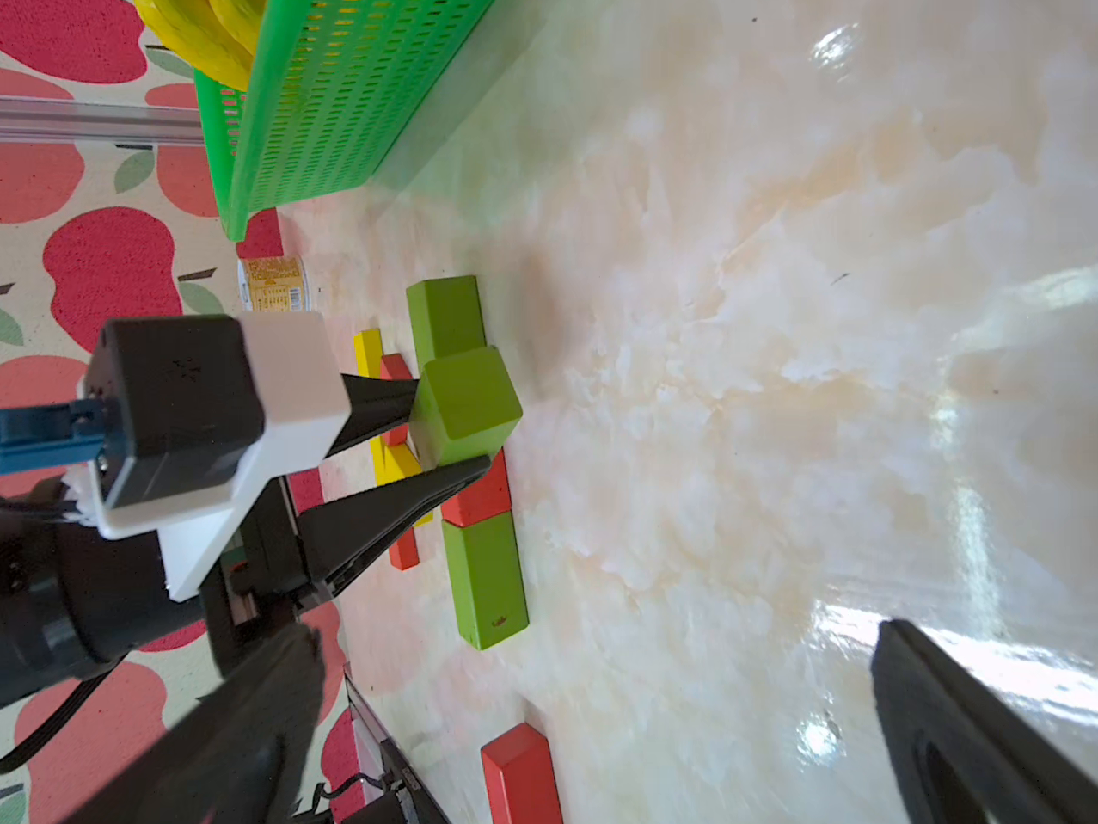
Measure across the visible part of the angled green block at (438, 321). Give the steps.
Physical span: about 3.6 cm
Opposite edges: (412, 326), (482, 315)
Span in the image = sqrt((482 - 412)^2 + (326 - 315)^2) = 71 px
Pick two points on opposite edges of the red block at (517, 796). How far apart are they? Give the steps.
Physical span: about 3.5 cm
Opposite edges: (490, 802), (557, 789)
Span in the image = sqrt((557 - 490)^2 + (802 - 789)^2) = 68 px
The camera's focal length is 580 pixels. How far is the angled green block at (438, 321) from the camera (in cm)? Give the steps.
Depth = focal length * physical span / span in the image = 580 * 3.6 / 71 = 29.4 cm
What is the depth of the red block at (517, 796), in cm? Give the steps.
Depth = focal length * physical span / span in the image = 580 * 3.5 / 68 = 29.9 cm
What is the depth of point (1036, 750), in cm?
7.0
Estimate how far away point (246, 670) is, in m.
0.083
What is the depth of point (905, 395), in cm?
13.9
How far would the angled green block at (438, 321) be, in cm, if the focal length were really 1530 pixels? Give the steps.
Depth = focal length * physical span / span in the image = 1530 * 3.6 / 71 = 77.6 cm
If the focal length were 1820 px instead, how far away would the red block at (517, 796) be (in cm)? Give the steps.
Depth = focal length * physical span / span in the image = 1820 * 3.5 / 68 = 93.7 cm
